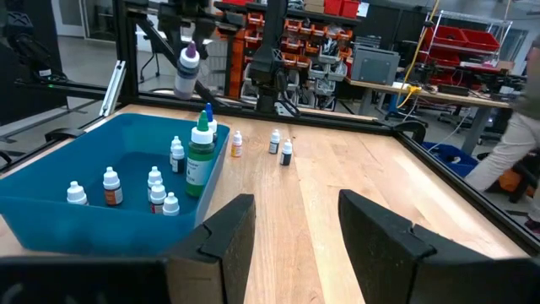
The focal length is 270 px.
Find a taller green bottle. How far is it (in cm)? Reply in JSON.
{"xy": [201, 149], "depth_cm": 34.7}
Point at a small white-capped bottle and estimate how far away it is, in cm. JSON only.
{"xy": [76, 190], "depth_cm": 27.5}
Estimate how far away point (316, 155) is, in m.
0.57
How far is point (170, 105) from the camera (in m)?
0.71
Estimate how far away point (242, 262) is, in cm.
7.8
